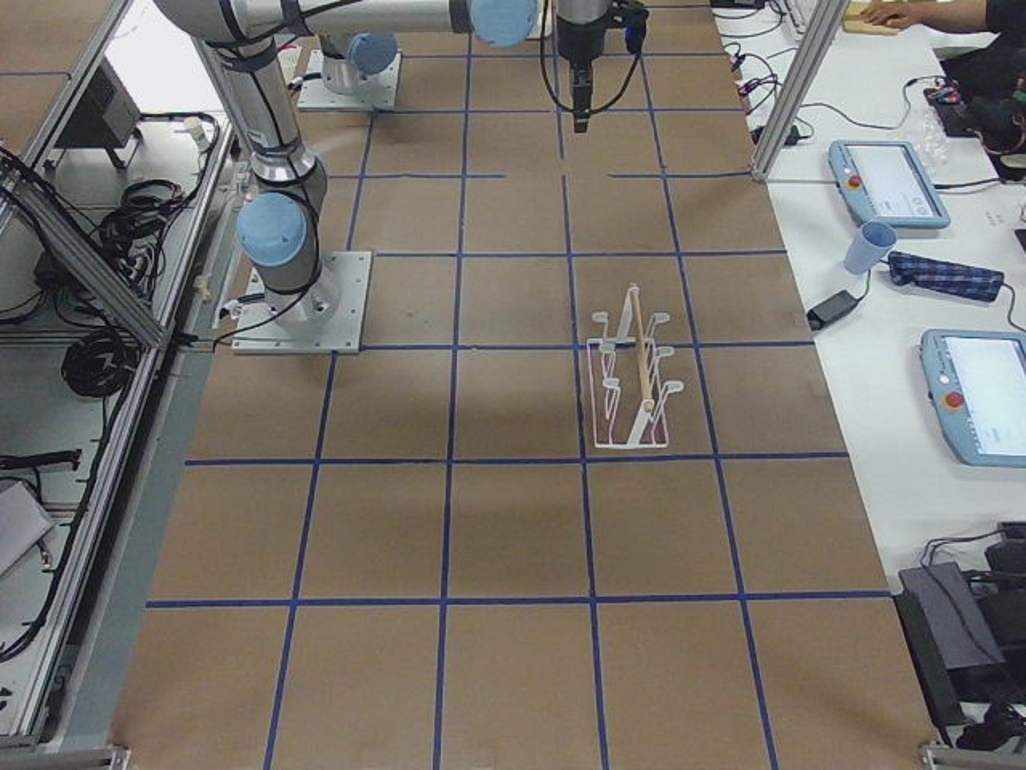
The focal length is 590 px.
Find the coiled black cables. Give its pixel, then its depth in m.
(103, 361), 1.990 m
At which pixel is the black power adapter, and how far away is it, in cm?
(818, 315), 127.4 cm
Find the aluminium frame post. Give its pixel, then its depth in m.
(819, 36), 1.110 m
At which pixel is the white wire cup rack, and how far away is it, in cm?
(632, 401), 111.8 cm
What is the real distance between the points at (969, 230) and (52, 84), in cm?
236.6
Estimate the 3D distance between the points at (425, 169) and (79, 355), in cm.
137.3
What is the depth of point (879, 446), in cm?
115.1
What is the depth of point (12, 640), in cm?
151.7
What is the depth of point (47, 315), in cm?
201.2
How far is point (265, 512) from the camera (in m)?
1.015
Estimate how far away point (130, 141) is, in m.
2.340
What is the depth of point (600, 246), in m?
1.309
